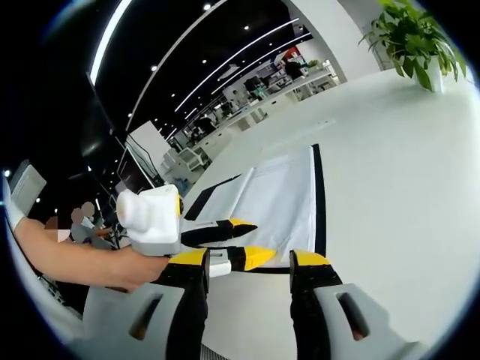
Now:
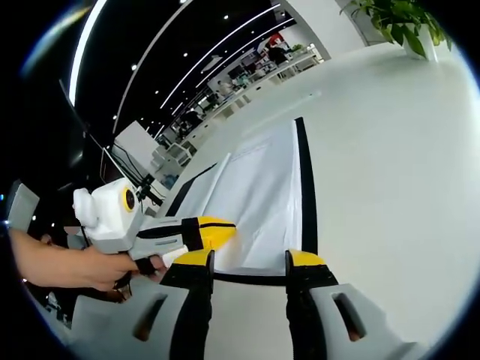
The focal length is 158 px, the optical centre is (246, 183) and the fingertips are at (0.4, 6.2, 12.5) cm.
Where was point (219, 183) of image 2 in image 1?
[244, 194]
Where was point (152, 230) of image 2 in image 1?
[191, 232]
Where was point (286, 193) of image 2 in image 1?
[304, 208]
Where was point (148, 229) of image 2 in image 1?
[187, 231]
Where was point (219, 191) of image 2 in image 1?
[245, 202]
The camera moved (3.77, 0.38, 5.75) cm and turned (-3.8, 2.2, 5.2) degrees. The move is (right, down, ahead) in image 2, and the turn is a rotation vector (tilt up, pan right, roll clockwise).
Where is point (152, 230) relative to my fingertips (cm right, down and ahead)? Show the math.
In image 1: (191, 232)
Lens distortion: too large to triangulate
Depth ≈ 16.6 cm
Right of the camera ≈ -11.7 cm
Down from the camera ≈ 5.9 cm
Offset = (right, down, depth) − fingertips = (-11.7, 5.9, 16.6) − (0.4, 6.2, 12.5) = (-12.1, -0.3, 4.1) cm
Between the fingers? no
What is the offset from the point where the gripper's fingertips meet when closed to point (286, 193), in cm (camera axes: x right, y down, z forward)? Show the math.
In image 1: (304, 208)
Lens distortion: too large to triangulate
Depth ≈ 18.1 cm
Right of the camera = (x − centre x) × depth / focal length = (286 − 246) × 18.1 / 158 = 4.6 cm
Down from the camera = (y − centre y) × depth / focal length = (193 − 183) × 18.1 / 158 = 1.1 cm
Offset = (right, down, depth) − fingertips = (4.6, 1.1, 18.1) − (0.4, 6.2, 12.5) = (4.2, -5.1, 5.6) cm
Between the fingers? no
